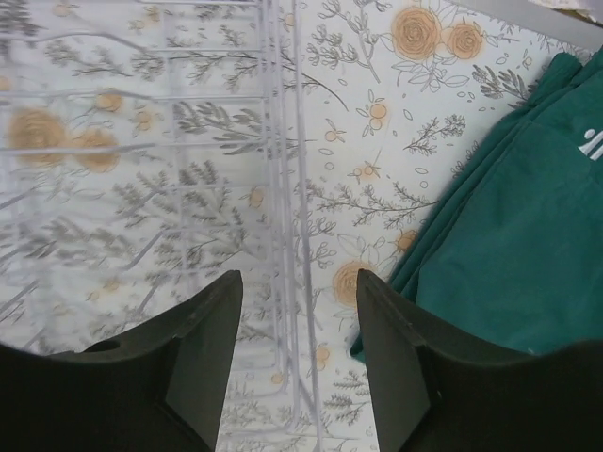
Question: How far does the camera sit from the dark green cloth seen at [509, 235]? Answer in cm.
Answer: Maybe 27.8 cm.

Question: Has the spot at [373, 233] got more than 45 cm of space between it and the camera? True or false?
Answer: False.

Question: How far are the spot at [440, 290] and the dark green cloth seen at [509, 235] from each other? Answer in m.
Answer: Close to 0.070 m.

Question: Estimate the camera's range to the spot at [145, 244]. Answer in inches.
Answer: About 11.1 in from the camera.

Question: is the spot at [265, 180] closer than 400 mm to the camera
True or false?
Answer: True.

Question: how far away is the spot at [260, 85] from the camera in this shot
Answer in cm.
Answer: It's 27.5 cm away.

